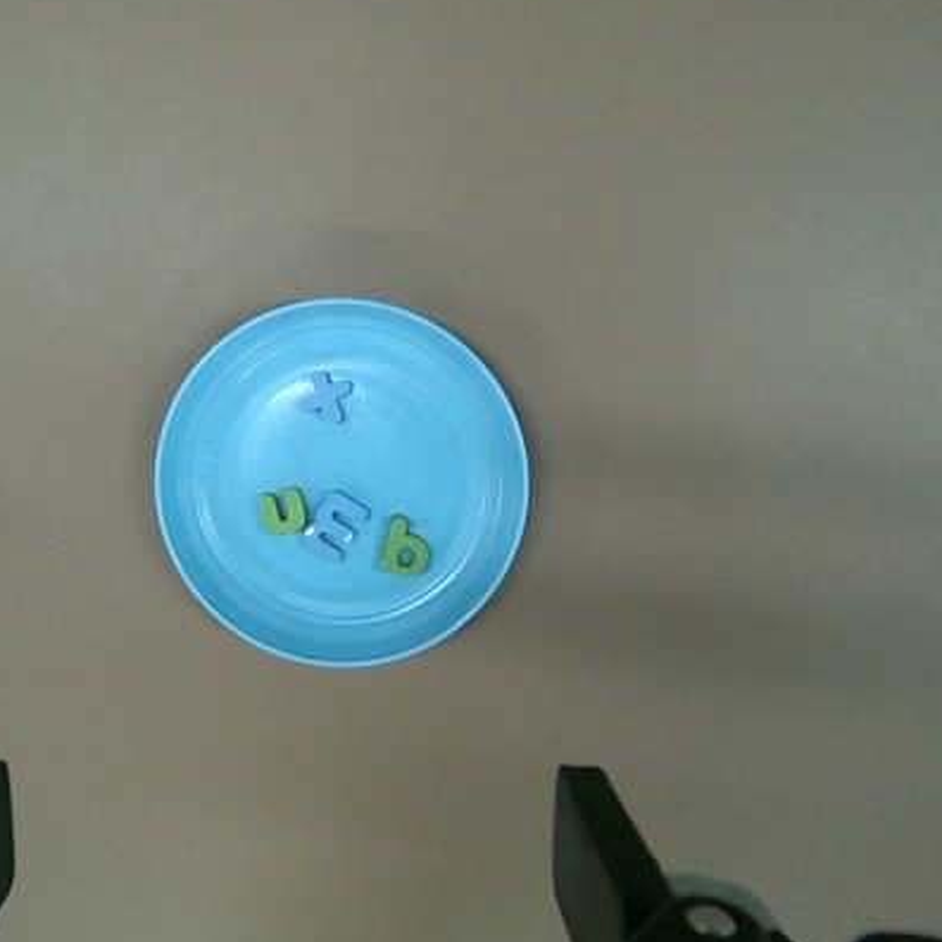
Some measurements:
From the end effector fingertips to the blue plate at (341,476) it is 35.3 cm.
